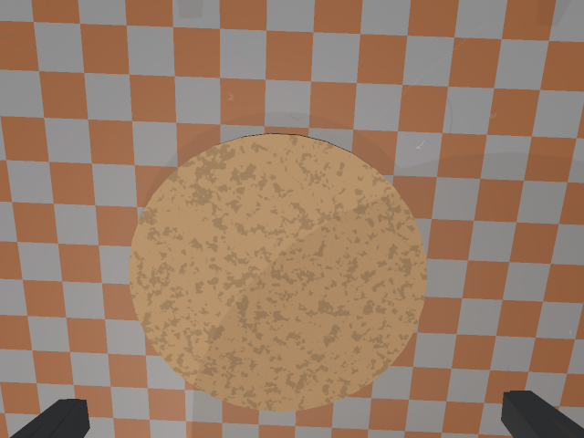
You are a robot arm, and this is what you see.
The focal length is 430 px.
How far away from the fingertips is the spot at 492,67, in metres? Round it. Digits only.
0.11
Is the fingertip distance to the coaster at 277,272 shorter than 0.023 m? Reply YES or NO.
NO
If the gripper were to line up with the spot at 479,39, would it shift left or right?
right
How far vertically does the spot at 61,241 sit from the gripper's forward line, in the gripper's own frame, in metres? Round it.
up by 0.02
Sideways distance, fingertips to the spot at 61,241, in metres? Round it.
left by 0.08
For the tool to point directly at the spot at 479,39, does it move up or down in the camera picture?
up
